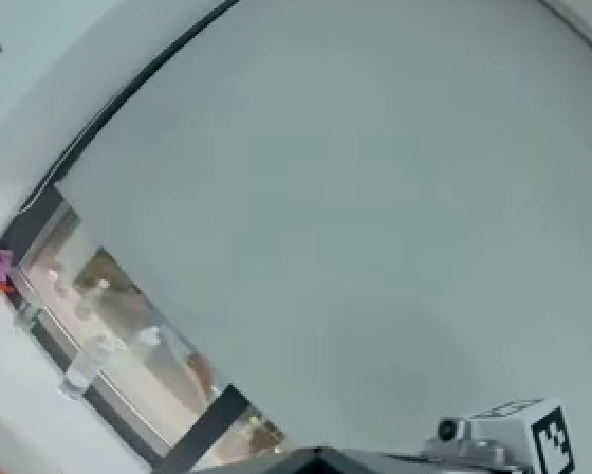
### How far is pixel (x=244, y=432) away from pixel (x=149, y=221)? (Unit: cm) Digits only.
67.4

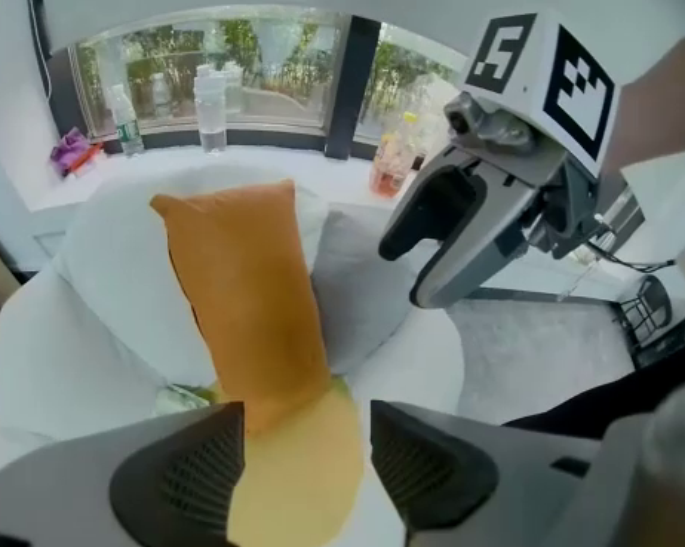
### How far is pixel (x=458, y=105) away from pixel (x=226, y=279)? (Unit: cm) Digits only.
27.6

